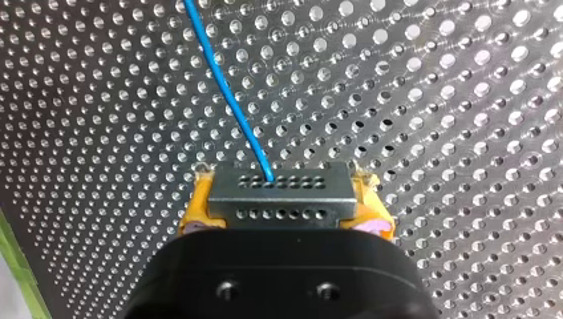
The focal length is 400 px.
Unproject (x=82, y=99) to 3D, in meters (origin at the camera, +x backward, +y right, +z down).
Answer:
(-0.365, -0.182, -0.065)

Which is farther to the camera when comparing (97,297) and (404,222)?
(97,297)

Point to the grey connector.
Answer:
(312, 200)

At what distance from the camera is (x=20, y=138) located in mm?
416

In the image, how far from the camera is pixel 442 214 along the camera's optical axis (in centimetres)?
30.0

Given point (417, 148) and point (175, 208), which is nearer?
point (417, 148)

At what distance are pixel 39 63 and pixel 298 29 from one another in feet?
0.81

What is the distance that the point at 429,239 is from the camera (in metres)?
0.31

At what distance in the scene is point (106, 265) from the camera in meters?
0.47

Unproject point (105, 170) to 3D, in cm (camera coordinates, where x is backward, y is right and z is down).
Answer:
(-39.6, -17.5, 0.0)

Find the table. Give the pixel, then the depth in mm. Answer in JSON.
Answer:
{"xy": [452, 100], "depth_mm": 262}

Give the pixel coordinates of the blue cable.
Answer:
(226, 93)

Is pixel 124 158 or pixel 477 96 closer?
pixel 477 96

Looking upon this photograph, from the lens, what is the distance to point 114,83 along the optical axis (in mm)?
344

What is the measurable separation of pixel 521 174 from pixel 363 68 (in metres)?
0.13

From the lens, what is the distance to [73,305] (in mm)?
528

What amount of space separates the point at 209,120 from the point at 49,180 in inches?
8.68

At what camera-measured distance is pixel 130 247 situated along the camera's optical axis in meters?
0.44

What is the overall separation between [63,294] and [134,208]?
219mm

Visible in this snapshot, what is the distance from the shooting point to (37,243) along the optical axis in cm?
49.2
